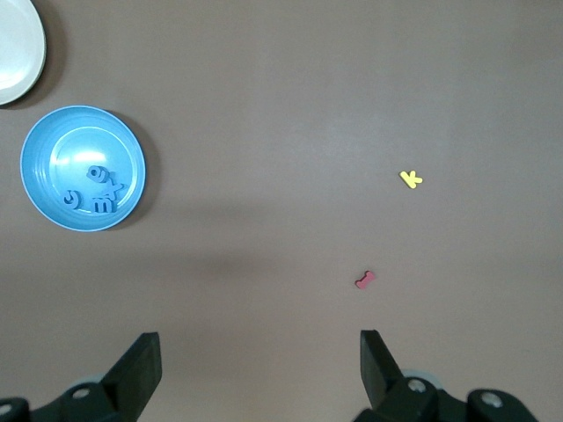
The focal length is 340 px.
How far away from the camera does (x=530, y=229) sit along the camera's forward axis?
22.25 inches

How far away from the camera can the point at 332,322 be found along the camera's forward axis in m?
0.58

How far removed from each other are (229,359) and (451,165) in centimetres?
50.0

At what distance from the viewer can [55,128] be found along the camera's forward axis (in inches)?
21.26

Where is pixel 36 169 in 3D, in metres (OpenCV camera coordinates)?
(-0.399, -0.070, 0.544)

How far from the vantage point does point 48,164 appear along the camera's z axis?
551 millimetres

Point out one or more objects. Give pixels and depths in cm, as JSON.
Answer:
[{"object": "blue plate", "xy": [52, 144], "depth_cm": 54.6}]

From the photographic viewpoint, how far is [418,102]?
0.55 m

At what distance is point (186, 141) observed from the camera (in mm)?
554

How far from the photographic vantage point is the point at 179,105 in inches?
21.56

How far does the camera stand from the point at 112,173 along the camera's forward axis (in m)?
0.55

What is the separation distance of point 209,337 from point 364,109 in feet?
1.52

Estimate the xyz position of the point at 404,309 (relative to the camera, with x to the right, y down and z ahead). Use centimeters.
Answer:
(20.7, 16.7, 58.1)

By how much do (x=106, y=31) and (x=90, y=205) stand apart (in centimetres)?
28.0

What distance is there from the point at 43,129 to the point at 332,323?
1.865 ft

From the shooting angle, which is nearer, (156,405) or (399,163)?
(399,163)

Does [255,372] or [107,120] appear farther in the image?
[255,372]
